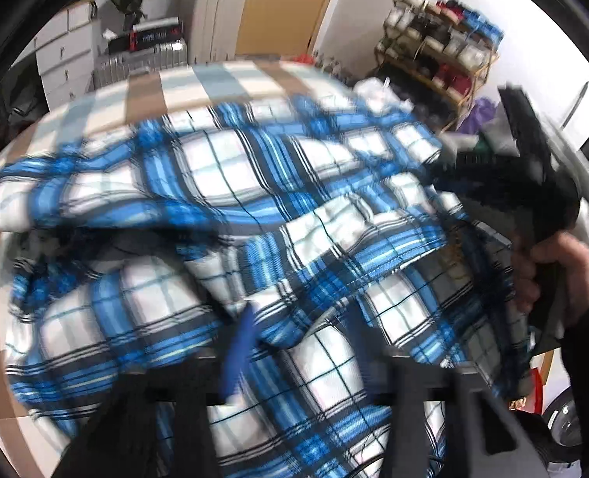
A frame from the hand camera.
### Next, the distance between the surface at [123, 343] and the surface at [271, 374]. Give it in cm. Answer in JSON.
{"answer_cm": 10.2}

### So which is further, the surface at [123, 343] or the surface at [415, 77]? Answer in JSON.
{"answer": "surface at [415, 77]"}

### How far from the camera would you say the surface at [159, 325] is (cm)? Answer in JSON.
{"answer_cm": 13.3}

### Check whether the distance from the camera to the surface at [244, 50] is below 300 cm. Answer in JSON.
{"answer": true}

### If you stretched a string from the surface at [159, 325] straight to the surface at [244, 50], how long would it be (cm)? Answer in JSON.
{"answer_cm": 197.6}

